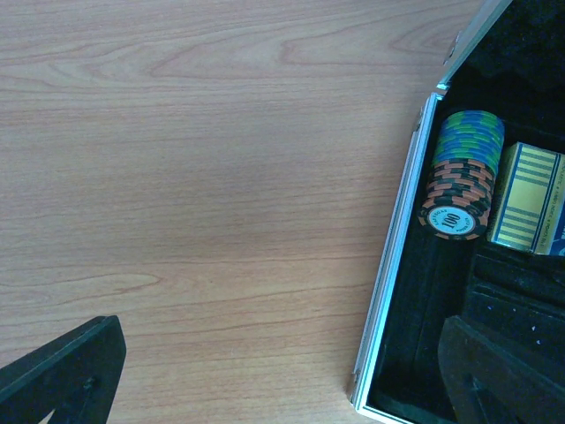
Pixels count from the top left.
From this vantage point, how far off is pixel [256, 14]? Pixel [256, 14] sits about 293 mm away.
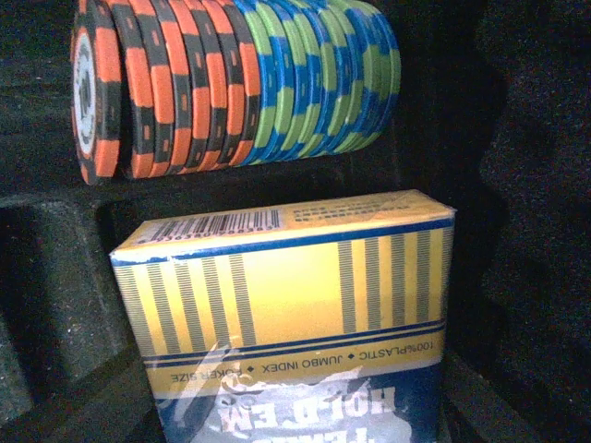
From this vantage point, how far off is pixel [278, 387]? Pixel [278, 387] sits about 70 mm away.
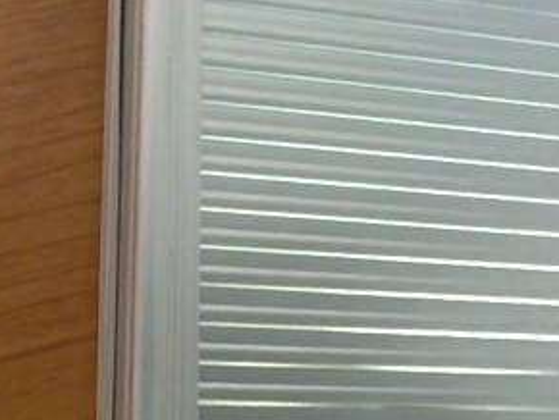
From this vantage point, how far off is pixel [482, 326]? Pixel [482, 326] sits about 113 mm away.
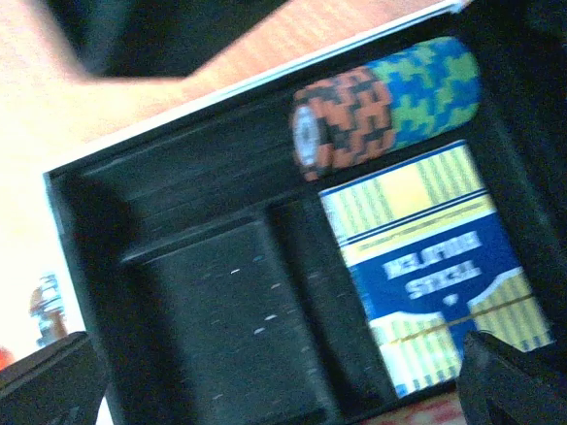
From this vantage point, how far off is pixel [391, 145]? Pixel [391, 145] sits about 160 mm away.
